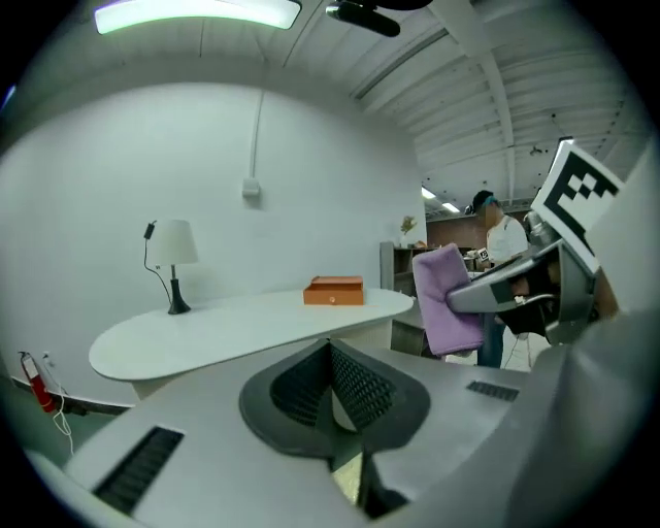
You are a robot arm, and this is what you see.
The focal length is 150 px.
Operator: In this picture, how far from the camera is pixel (455, 215)? Roughly is fine. Spell it out.
Robot: Three hundred seventy-seven centimetres
Operator: How far is it from pixel (460, 239) over to pixel (349, 232)? Roughly is fine. Spell it out.
Robot: Four hundred sixty-nine centimetres
Operator: In this picture, how far from the camera is pixel (431, 141)? Roughly is fine. Spell it out.
Robot: One hundred sixty-seven centimetres
Operator: Depth-wise, pixel (237, 182) or pixel (349, 232): which comes first?
Robot: Pixel (237, 182)
Operator: How far is pixel (458, 193) from me, looking through this camera? Roughly is fine. Spell it out.
Robot: Three hundred nine centimetres
Operator: Which of these two is further from the camera: pixel (460, 239), pixel (213, 282)?
Robot: Pixel (460, 239)
